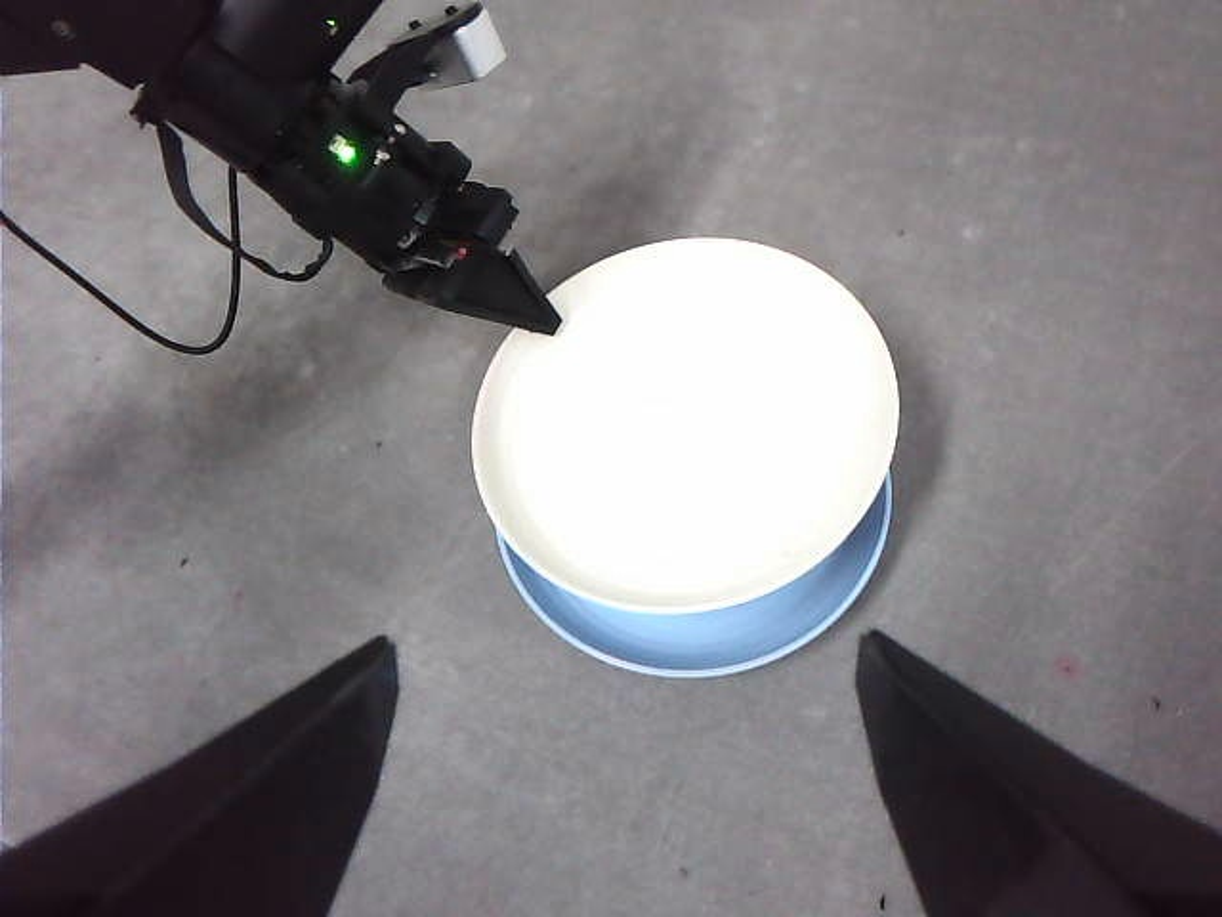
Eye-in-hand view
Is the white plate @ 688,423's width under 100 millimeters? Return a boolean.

false

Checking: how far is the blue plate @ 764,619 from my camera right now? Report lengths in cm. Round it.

41 centimeters

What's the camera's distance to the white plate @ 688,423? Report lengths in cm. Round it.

43 centimeters

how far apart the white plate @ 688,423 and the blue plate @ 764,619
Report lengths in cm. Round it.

10 centimeters

